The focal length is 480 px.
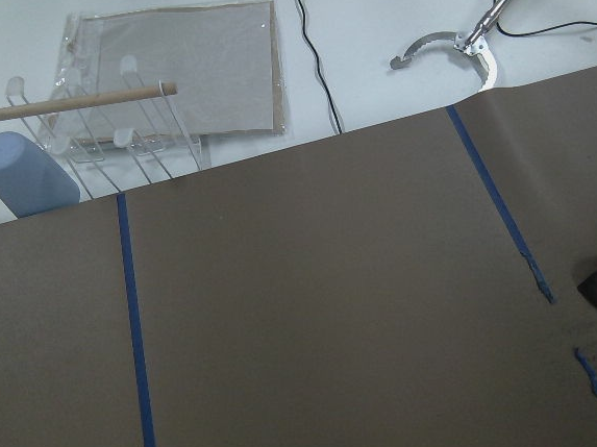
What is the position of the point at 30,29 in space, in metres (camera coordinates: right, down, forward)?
(-0.449, -0.325, 0.822)

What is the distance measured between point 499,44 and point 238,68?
1.349ft

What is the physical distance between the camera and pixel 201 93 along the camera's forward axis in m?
0.737

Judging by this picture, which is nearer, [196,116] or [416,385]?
[416,385]

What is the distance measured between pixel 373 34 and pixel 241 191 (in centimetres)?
39.5

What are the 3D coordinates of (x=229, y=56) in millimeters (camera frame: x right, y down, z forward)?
(-108, -262, 763)

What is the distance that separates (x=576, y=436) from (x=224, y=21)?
739 mm

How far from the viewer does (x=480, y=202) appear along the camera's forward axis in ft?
1.719

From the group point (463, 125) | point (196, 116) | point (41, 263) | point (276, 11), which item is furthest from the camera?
point (276, 11)

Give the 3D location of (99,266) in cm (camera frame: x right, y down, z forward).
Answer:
(-21.3, 4.6, 52.6)

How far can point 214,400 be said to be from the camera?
0.459 meters

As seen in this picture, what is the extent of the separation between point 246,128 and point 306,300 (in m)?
0.310

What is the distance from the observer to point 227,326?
0.488 metres

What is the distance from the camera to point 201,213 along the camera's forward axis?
1.788 feet

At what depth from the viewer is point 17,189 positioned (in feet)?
1.794

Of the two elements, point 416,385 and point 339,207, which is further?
point 339,207

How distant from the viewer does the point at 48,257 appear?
534 mm

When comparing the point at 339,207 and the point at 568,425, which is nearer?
the point at 568,425

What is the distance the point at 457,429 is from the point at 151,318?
0.313 meters

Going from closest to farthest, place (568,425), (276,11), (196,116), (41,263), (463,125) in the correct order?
(568,425), (41,263), (463,125), (196,116), (276,11)

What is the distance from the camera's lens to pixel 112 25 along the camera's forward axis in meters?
0.810

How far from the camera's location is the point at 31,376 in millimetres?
481

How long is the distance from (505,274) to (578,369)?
0.353 feet
